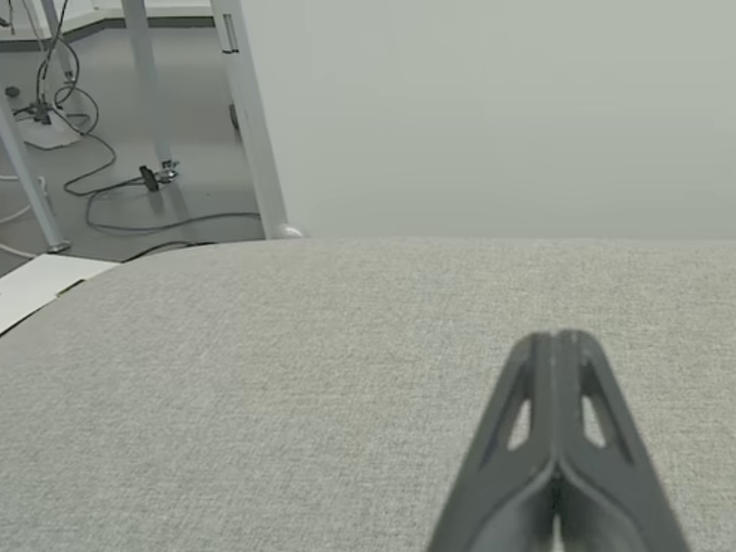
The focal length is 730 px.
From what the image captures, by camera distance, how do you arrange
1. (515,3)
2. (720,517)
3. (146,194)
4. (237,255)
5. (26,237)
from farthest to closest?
1. (146,194)
2. (26,237)
3. (515,3)
4. (237,255)
5. (720,517)

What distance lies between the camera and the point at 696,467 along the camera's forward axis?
256 millimetres

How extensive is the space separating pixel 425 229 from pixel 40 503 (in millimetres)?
501

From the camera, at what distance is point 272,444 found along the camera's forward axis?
0.317 meters

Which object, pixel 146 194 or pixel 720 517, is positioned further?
pixel 146 194

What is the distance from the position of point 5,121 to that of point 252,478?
1283 mm

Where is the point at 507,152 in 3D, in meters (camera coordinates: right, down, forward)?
(0.134, -0.119, 0.686)

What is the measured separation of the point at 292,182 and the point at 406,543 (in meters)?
0.570

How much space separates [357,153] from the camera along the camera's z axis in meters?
0.742

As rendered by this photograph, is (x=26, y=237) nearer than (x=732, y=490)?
No

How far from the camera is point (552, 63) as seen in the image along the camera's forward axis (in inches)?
24.76

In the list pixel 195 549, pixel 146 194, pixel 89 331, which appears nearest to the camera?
pixel 195 549

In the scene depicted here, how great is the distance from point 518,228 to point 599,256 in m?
0.299

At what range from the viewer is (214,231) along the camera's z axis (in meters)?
1.457

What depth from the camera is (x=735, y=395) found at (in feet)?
0.934

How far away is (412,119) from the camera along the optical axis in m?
0.702

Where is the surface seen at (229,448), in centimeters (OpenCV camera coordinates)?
(-5.6, 7.3, 32.2)

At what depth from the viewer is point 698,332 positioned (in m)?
0.331

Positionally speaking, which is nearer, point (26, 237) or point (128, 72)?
point (26, 237)

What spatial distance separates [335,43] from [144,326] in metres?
0.362

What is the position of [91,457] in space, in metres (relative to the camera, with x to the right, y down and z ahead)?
(-0.115, 0.078, 0.336)

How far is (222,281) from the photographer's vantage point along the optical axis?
0.470 metres

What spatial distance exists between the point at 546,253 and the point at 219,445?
0.224 metres
